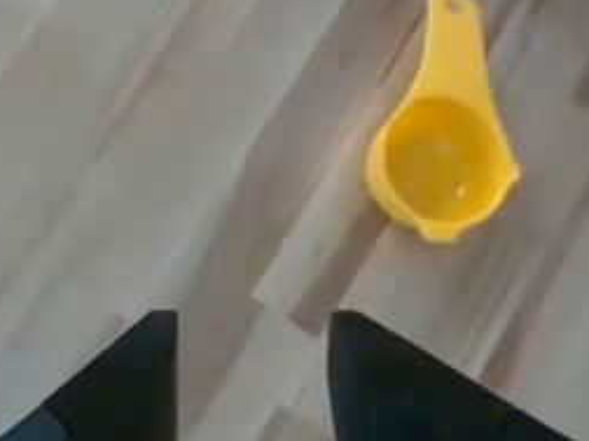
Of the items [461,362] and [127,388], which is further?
[461,362]

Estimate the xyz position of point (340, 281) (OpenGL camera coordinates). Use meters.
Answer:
(0.024, -0.033, -0.425)

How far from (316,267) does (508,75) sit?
166 millimetres

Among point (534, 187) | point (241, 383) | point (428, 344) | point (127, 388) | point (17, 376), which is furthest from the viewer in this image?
point (534, 187)

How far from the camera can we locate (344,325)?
10.2 centimetres

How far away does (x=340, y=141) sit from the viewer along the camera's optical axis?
17.19 inches

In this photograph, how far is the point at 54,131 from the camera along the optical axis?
398 mm

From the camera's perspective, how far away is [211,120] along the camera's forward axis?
1.378ft

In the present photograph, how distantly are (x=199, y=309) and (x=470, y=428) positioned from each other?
0.339 metres

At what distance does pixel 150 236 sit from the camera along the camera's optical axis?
0.403 meters

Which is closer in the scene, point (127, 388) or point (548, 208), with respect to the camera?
point (127, 388)

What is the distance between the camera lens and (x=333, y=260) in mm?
426

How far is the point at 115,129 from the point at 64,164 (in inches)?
1.34

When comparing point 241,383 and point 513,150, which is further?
point 513,150

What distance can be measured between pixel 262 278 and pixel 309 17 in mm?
154

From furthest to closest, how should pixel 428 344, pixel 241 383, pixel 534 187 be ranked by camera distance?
1. pixel 534 187
2. pixel 428 344
3. pixel 241 383

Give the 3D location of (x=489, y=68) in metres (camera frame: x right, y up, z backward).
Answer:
(0.114, 0.090, -0.466)

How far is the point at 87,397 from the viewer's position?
2.95 inches

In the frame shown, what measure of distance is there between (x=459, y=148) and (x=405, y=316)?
98mm

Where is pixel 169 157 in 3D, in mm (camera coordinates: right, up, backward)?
(-69, 35, -411)

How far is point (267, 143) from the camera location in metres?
0.426

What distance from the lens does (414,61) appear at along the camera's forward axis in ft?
1.492

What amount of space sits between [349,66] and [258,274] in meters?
0.132
